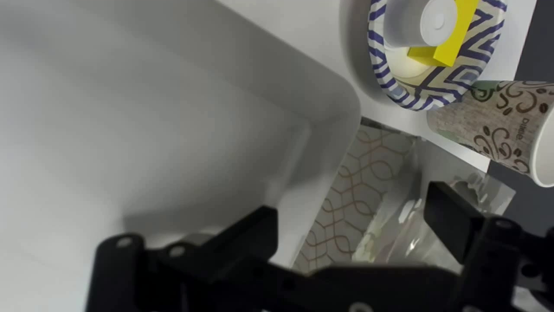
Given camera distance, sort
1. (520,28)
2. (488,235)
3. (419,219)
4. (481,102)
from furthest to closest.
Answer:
(520,28)
(481,102)
(419,219)
(488,235)

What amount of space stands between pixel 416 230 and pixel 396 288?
10.2 centimetres

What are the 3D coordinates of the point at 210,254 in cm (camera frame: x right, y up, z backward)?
(-2.4, -3.3, -10.8)

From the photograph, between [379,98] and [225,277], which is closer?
[225,277]

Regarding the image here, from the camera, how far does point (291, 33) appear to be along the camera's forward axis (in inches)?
9.77

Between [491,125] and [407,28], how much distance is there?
0.372 feet

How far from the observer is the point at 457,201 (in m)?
0.134

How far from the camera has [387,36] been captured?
0.878 feet

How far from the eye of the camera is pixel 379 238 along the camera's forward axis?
0.566 ft

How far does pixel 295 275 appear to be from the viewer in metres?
0.084

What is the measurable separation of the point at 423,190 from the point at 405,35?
14.3 cm

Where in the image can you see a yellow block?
(456, 34)

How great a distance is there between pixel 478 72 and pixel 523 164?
0.099m

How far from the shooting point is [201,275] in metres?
0.097

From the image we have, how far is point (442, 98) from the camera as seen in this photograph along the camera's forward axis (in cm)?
29.3

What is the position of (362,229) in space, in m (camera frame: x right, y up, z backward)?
(0.045, -0.039, -0.172)

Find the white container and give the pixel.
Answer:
(168, 129)

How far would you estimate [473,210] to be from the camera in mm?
128

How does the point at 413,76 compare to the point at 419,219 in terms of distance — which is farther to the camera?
the point at 413,76

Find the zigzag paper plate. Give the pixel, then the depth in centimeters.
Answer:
(450, 84), 30.2 centimeters
